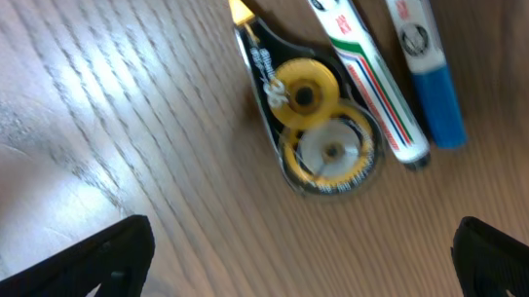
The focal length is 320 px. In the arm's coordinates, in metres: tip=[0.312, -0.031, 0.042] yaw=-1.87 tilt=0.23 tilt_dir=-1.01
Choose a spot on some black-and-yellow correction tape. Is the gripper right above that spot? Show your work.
Black-and-yellow correction tape: pixel (324, 132)
Going straight down, the gripper lands at: (282, 168)
Error right in the image: about 0.018 m
Error up in the image: about 0.017 m
Image right, in the arm's axes = (cos(yaw), sin(yaw)) = (cos(-1.87), sin(-1.87)) = (-0.295, -0.956)
Image up, in the arm's axes = (-sin(yaw), cos(yaw)) = (0.956, -0.295)
Move = error right * image right + error up * image up = 0.018 * (-0.295, -0.956) + 0.017 * (0.956, -0.295) = (0.011, -0.022) m
Target = tip + move = (0.312, -0.031) + (0.011, -0.022) = (0.323, -0.053) m
Length of the move = sqrt(0.011^2 + (-0.022)^2) = 0.025 m
Lined up (within 0.02 m)? 0.025 >= 0.02, so no
